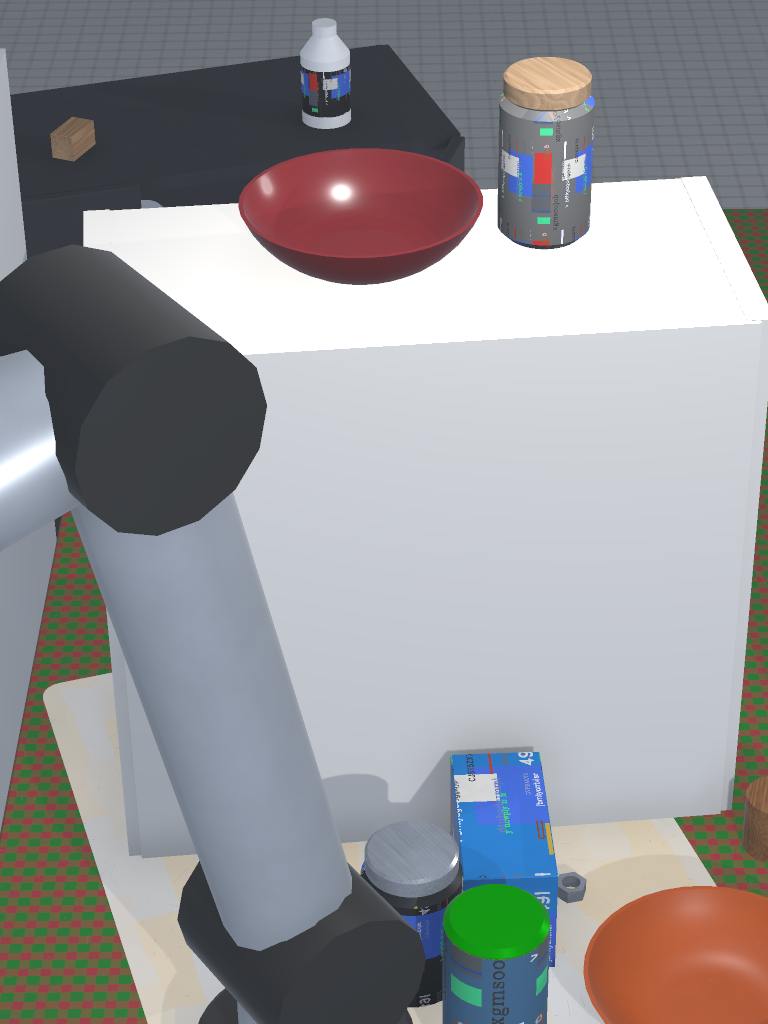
In terms of distance to the camera, between the nut near (571, 882) and point (333, 934) the larger belongs to the nut near (571, 882).
In terms of distance to the camera, between the jar near (545, 152) and point (207, 752) the larger belongs to the jar near (545, 152).
In terms of distance to the camera, between the bowl near (361, 213) and point (244, 609) the larger belongs to the bowl near (361, 213).
In terms of distance to the camera, between point (506, 836) and point (240, 765) the larger belongs to point (506, 836).
The camera's distance to point (308, 987) comes out to 4.7 ft.
The camera is separated from point (183, 788) by 4.4 ft.
A straight line from the nut near (571, 882) to the bowl near (361, 213) would be 1.6 ft long.
